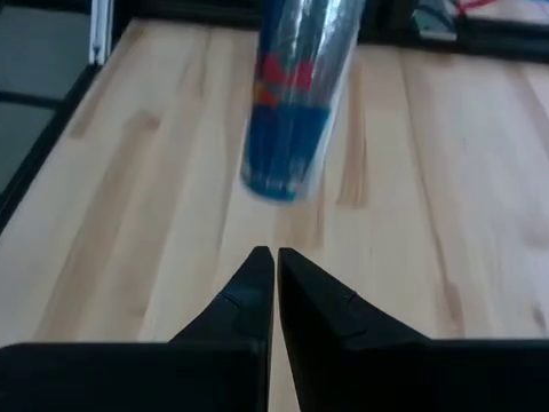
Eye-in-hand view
Which of the two, the surface at (191, 168) or the surface at (117, 272), is further from the camera?
The surface at (191, 168)
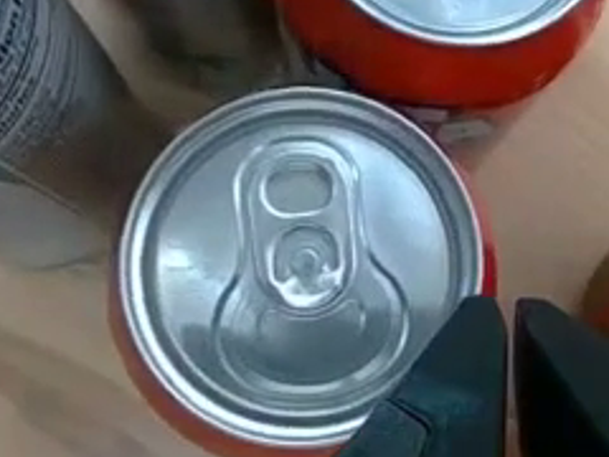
Which of the two, the surface at (308, 354) or the surface at (531, 311), is further from the camera?
The surface at (308, 354)
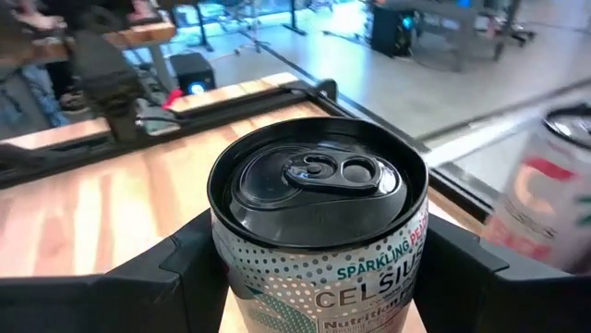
Which of the two, the surface at (499, 80) or the surface at (144, 30), is further from the camera?
The surface at (499, 80)
